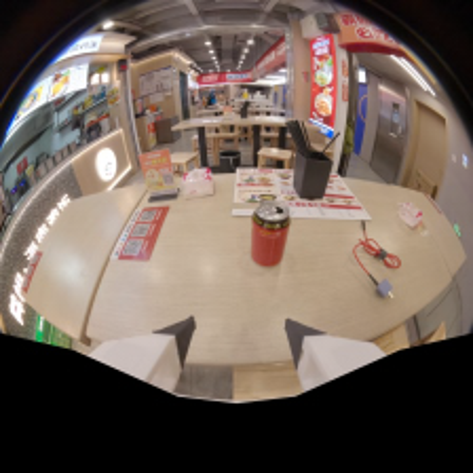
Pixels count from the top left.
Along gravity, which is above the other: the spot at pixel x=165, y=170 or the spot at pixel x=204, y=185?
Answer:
the spot at pixel x=165, y=170
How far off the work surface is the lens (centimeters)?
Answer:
28.6 centimetres
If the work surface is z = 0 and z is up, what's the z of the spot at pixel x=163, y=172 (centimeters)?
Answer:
8.2 centimetres
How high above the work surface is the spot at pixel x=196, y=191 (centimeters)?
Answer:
2.3 centimetres
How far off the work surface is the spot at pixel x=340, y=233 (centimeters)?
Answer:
0.0 centimetres
